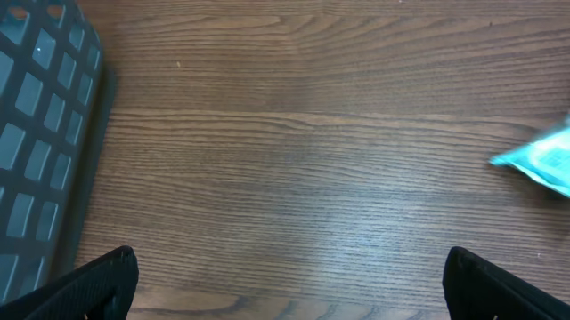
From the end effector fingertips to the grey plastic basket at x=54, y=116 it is 8.0 inches.
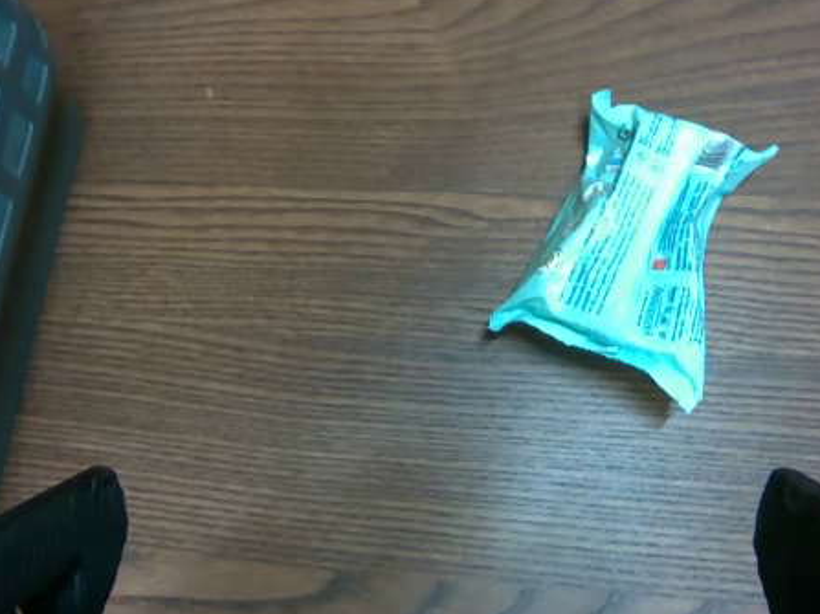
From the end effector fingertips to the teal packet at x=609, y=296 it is 5.7 inches.
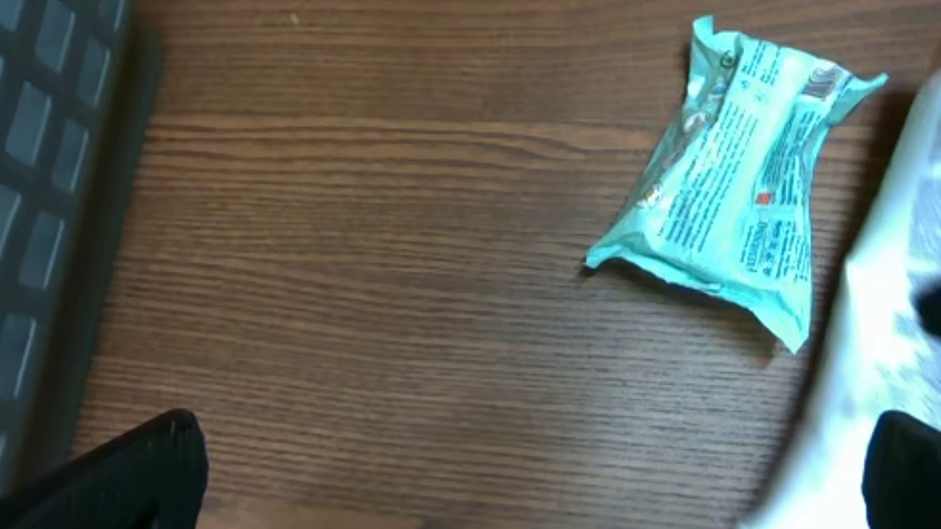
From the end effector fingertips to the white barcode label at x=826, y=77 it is 8.2 inches.
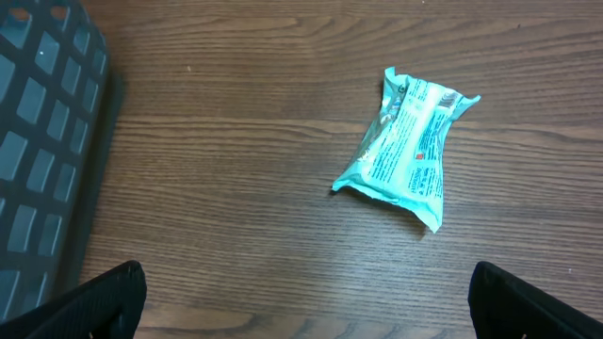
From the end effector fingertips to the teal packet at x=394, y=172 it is 5.7 inches.
